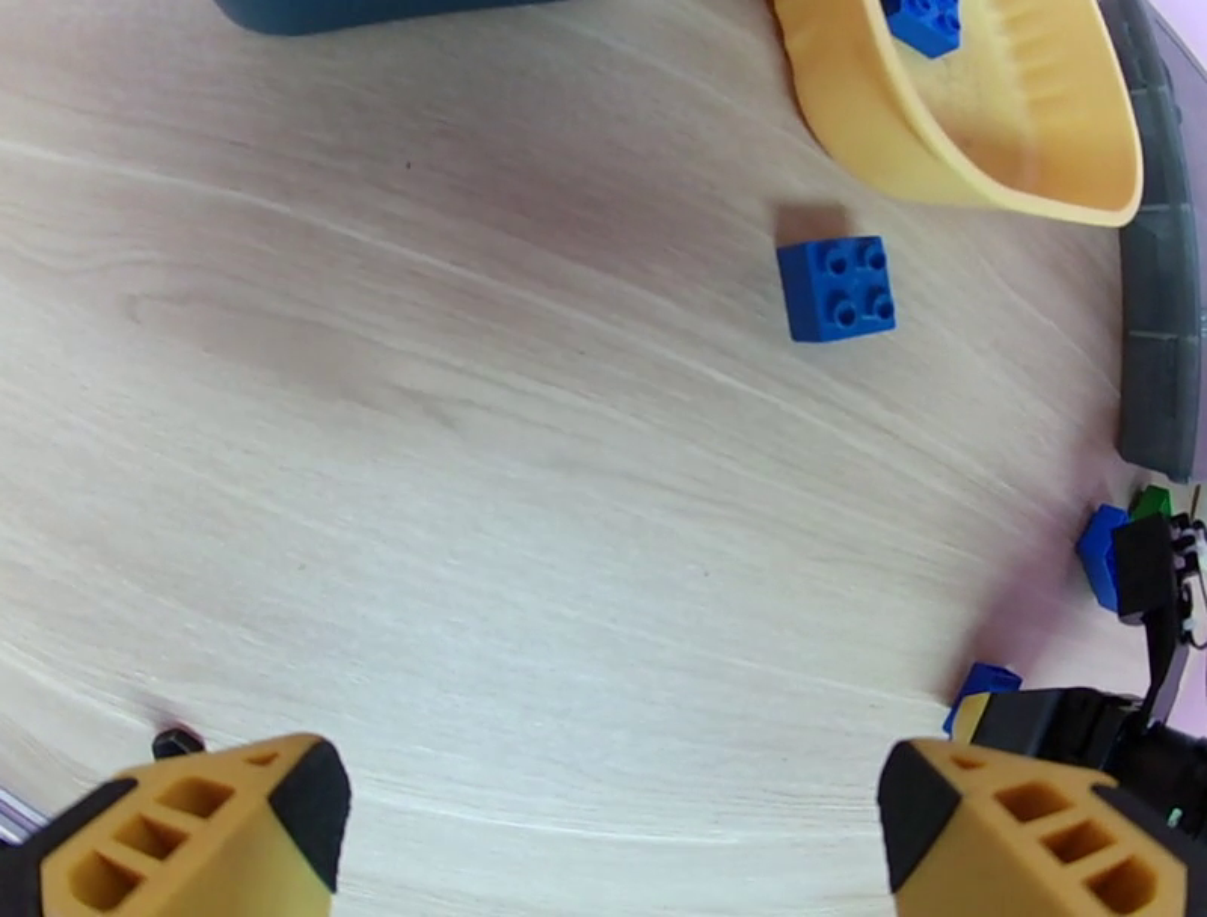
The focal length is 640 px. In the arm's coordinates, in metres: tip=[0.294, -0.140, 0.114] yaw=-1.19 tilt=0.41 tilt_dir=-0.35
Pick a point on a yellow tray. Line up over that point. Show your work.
Yellow tray: pixel (1016, 122)
Where the gripper would land: (516, 570)
Error right in the image ≈ 0.220 m
Error up in the image ≈ 0.186 m
Image right, in the arm's axes = (cos(yaw), sin(yaw)) = (cos(-1.19), sin(-1.19)) = (0.372, -0.928)
Image up, in the arm's axes = (-sin(yaw), cos(yaw)) = (0.928, 0.372)
Move = error right · image right + error up · image up = 0.220 · (0.372, -0.928) + 0.186 · (0.928, 0.372) = (0.254, -0.135) m
Target = tip + move = (0.294, -0.140) + (0.254, -0.135) = (0.548, -0.275) m
Distance to move = √(0.254² + (-0.135)²) = 0.288 m
Lined up already (within 0.02 m)? 0.288 ≥ 0.02, so no
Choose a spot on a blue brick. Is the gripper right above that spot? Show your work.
Blue brick: pixel (836, 278)
Where the gripper would land: (516, 570)
Error right in the image ≈ 0.093 m
Error up in the image ≈ 0.091 m
Image right, in the arm's axes = (cos(yaw), sin(yaw)) = (cos(-1.19), sin(-1.19)) = (0.372, -0.928)
Image up, in the arm's axes = (-sin(yaw), cos(yaw)) = (0.928, 0.372)
Move = error right · image right + error up · image up = 0.093 · (0.372, -0.928) + 0.091 · (0.928, 0.372) = (0.119, -0.052) m
Target = tip + move = (0.294, -0.140) + (0.119, -0.052) = (0.413, -0.192) m
Distance to move = √(0.119² + (-0.052)²) = 0.130 m
Lined up (within 0.02 m)? 0.130 ≥ 0.02, so no
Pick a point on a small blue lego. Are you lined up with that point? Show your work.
Small blue lego: pixel (924, 23)
Where the gripper would land: (516, 570)
Error right in the image ≈ 0.144 m
Error up in the image ≈ 0.202 m
Image right, in the arm's axes = (cos(yaw), sin(yaw)) = (cos(-1.19), sin(-1.19)) = (0.372, -0.928)
Image up, in the arm's axes = (-sin(yaw), cos(yaw)) = (0.928, 0.372)
Move = error right · image right + error up · image up = 0.144 · (0.372, -0.928) + 0.202 · (0.928, 0.372) = (0.241, -0.058) m
Target = tip + move = (0.294, -0.140) + (0.241, -0.058) = (0.535, -0.198) m
Distance to move = √(0.241² + (-0.058)²) = 0.248 m
Lined up (within 0.02 m)? 0.248 ≥ 0.02, so no
